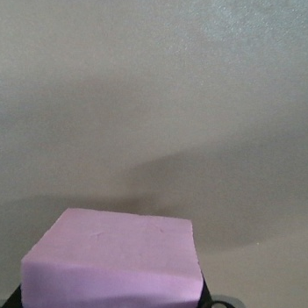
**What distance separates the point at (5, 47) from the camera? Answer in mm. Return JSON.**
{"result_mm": 199}

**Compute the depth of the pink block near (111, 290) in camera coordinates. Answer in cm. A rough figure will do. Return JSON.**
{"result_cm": 12}

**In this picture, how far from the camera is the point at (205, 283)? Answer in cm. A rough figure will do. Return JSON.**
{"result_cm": 13}

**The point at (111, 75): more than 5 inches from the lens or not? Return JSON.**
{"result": true}

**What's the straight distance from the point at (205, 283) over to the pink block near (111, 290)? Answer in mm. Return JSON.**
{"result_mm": 37}

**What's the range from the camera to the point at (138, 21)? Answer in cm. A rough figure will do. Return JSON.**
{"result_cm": 20}

